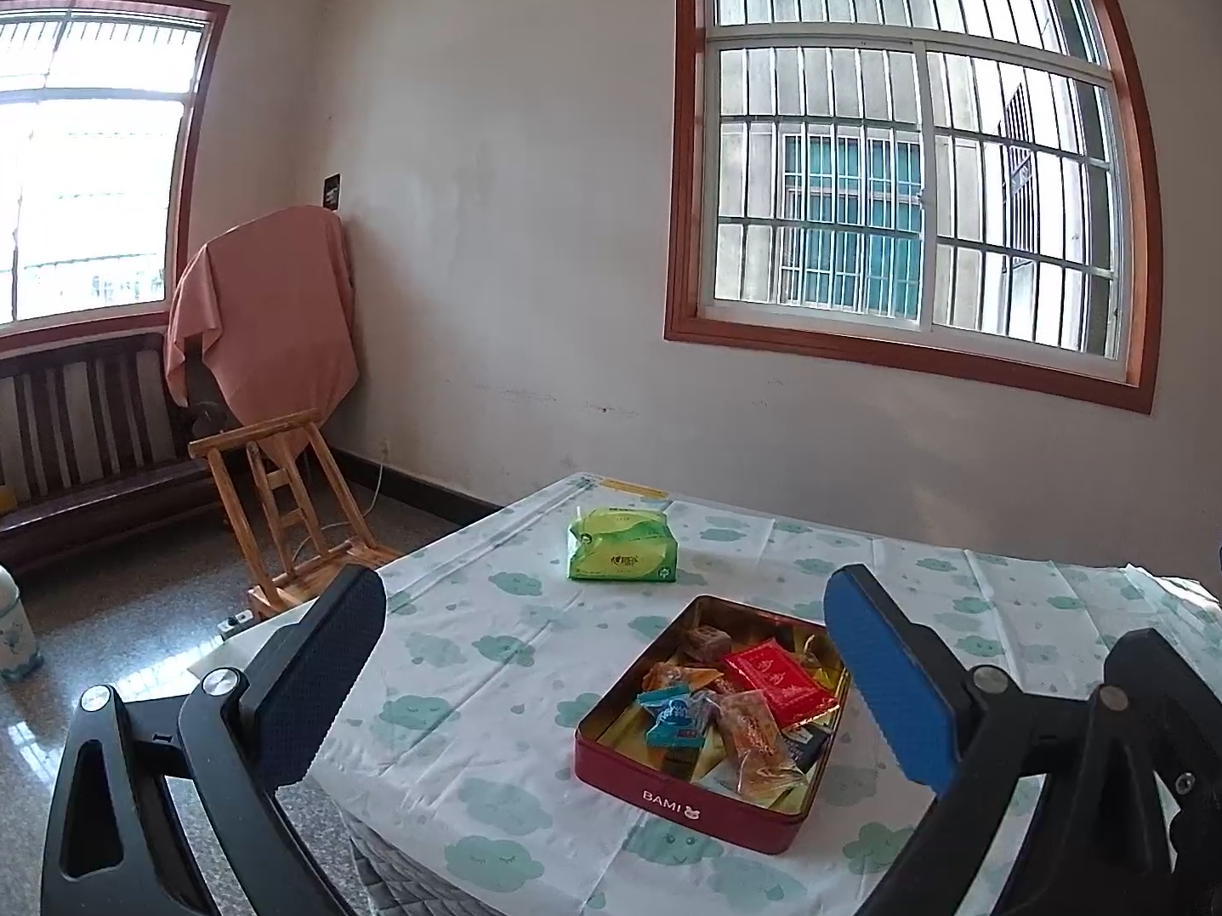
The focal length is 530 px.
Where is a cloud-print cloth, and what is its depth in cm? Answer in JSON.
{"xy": [449, 751], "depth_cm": 34.2}
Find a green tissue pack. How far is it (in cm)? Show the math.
Location: (615, 543)
Endpoints: (569, 543), (677, 546)
Size in pixels = sqrt((677 - 569)^2 + (546 - 543)^2) = 108 px
Real size: about 13.2 cm
Distance from the camera = focal length * real size / size in pixels = 530 * 13.2 / 108 = 64.8 cm
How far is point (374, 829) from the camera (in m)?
0.253
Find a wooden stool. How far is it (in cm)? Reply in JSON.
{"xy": [308, 577], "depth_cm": 107.5}
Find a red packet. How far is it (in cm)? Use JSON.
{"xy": [766, 666], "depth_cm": 42.0}
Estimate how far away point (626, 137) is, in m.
1.535
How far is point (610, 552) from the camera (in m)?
0.625
